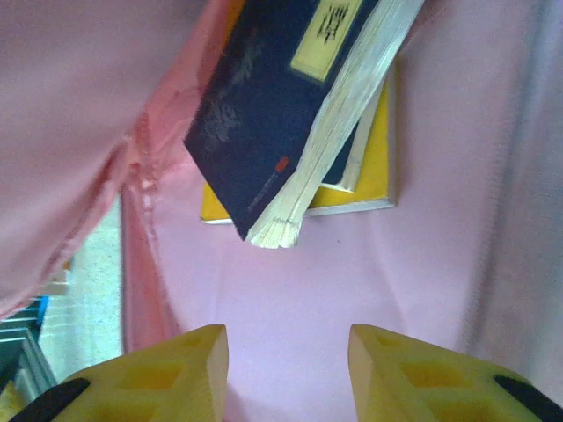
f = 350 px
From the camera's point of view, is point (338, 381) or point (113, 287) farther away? Point (113, 287)
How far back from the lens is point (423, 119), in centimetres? Approx. 15.9 cm
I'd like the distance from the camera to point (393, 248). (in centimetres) Approx. 16.0 cm
